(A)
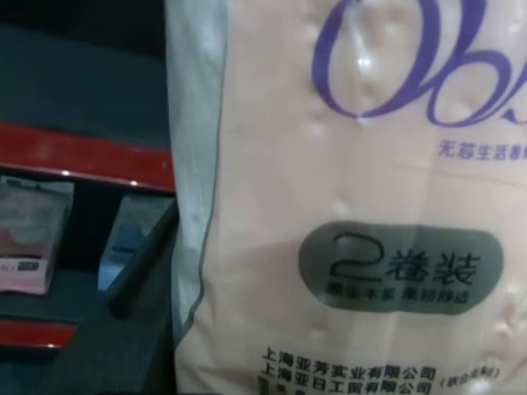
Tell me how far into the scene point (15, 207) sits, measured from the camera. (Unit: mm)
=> roughly 768 millimetres
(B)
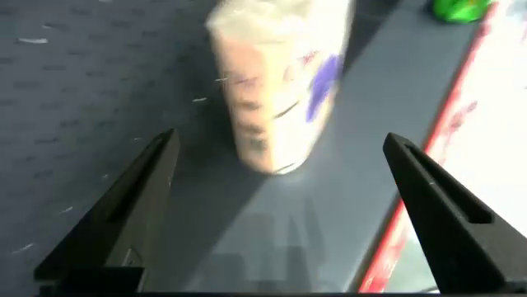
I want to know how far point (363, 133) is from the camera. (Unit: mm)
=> roughly 336 millimetres
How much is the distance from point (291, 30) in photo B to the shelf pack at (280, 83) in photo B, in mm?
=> roughly 39 millimetres
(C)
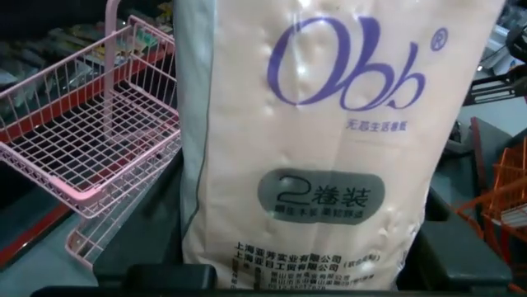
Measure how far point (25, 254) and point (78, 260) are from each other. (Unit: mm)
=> roughly 176 millimetres
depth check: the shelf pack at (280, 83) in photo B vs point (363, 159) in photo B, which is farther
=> point (363, 159) in photo B
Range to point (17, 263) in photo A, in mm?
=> roughly 719 millimetres
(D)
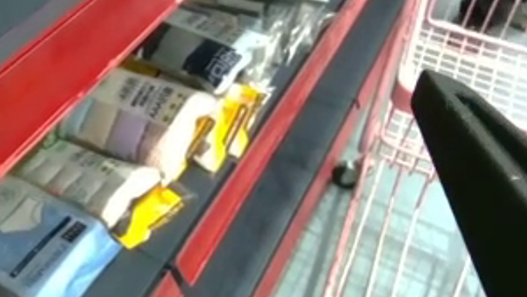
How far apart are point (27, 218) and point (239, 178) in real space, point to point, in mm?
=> roughly 281 millimetres
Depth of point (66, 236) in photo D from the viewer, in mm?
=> roughly 610 millimetres
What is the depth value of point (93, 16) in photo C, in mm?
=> roughly 1030 millimetres
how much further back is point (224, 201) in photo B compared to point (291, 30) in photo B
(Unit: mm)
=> roughly 145 millimetres
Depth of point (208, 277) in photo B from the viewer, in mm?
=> roughly 267 millimetres
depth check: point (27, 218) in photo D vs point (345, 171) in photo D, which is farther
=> point (345, 171) in photo D
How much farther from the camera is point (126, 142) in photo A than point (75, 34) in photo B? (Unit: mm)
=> 140 millimetres
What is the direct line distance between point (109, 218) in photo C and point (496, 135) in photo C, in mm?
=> roughly 2674 millimetres
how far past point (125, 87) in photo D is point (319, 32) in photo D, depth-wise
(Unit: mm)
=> roughly 223 millimetres
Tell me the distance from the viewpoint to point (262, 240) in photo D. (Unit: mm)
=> roughly 1142 millimetres
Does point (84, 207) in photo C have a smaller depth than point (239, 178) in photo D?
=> yes
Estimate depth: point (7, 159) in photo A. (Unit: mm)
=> roughly 390 millimetres
